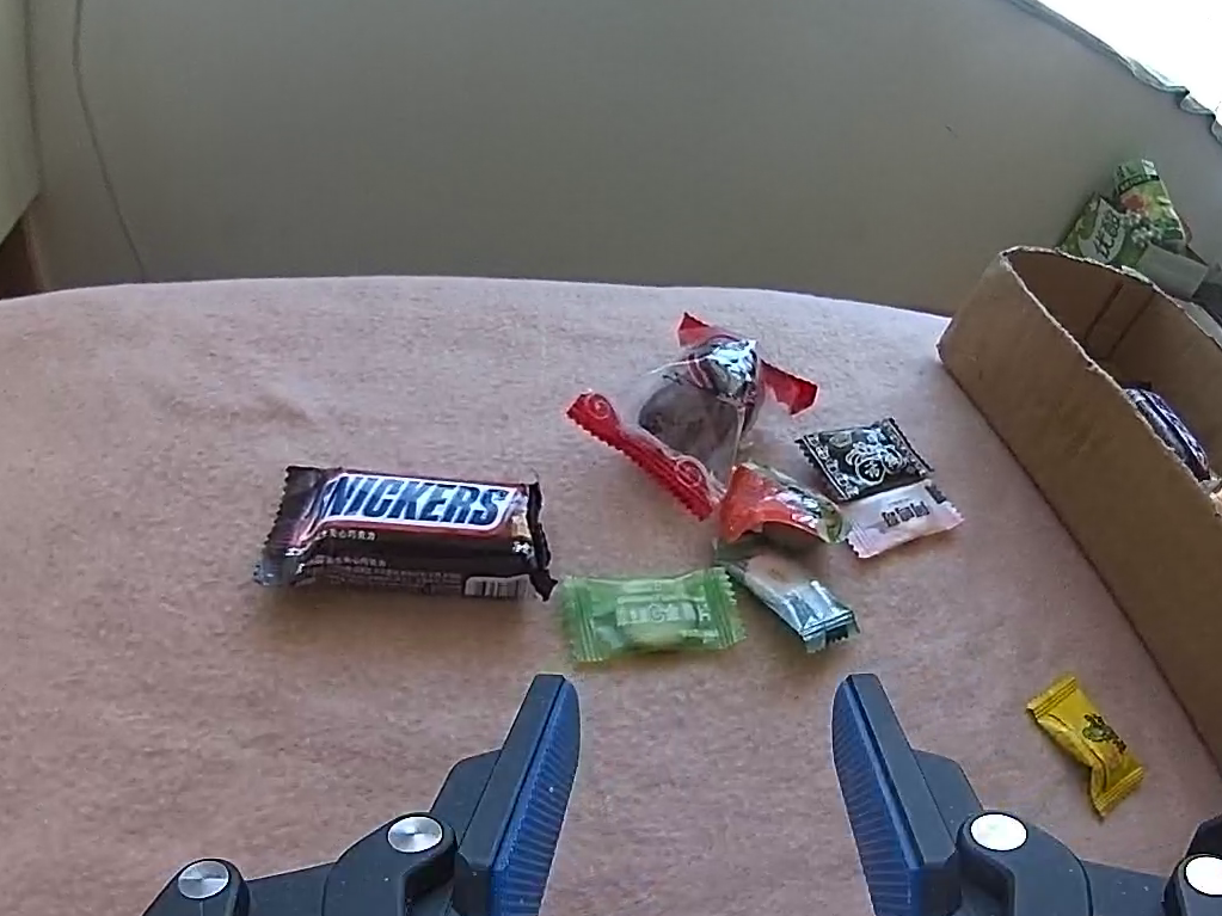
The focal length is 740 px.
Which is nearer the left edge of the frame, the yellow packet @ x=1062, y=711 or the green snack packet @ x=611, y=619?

the green snack packet

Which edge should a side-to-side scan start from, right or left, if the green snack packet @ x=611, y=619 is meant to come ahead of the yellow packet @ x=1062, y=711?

left

